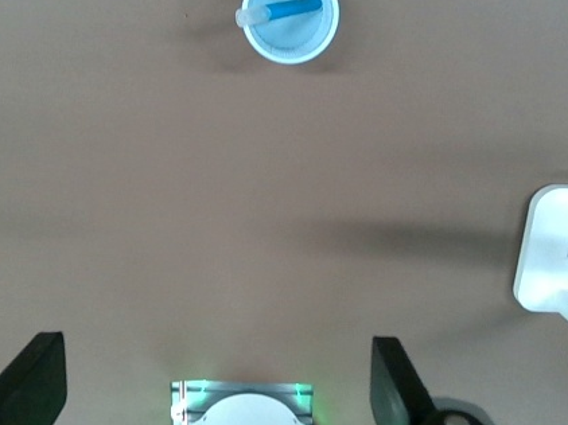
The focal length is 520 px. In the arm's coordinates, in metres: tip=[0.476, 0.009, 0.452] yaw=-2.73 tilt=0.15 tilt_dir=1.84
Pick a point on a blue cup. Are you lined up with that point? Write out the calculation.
Blue cup: pixel (292, 57)
Spot straight below the gripper: (251, 107)
Error right in the picture: about 0.042 m
Error up in the picture: about 0.064 m
Picture right, in the arm's axes = (cos(yaw), sin(yaw)) = (cos(-2.73), sin(-2.73)) = (-0.916, -0.400)
Picture up, in the arm's axes = (-sin(yaw), cos(yaw)) = (0.400, -0.916)
Move = error right * picture right + error up * picture up = 0.042 * (-0.916, -0.400) + 0.064 * (0.400, -0.916) = (-0.013, -0.075) m
Goal = tip + move = (0.476, 0.009) + (-0.013, -0.075) = (0.463, -0.066) m
Distance to move = sqrt((-0.013)^2 + (-0.075)^2) = 0.076 m
Lined up (within 0.02 m)? 0.076 >= 0.02, so no
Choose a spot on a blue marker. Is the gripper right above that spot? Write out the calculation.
Blue marker: pixel (288, 8)
Spot straight below the gripper: (251, 107)
Error right in the picture: about 0.039 m
Error up in the picture: about 0.110 m
Picture right, in the arm's axes = (cos(yaw), sin(yaw)) = (cos(-2.73), sin(-2.73)) = (-0.916, -0.400)
Picture up, in the arm's axes = (-sin(yaw), cos(yaw)) = (0.400, -0.916)
Move = error right * picture right + error up * picture up = 0.039 * (-0.916, -0.400) + 0.110 * (0.400, -0.916) = (0.008, -0.116) m
Goal = tip + move = (0.476, 0.009) + (0.008, -0.116) = (0.484, -0.107) m
Distance to move = sqrt(0.008^2 + (-0.116)^2) = 0.116 m
Lined up (within 0.02 m)? 0.116 >= 0.02, so no
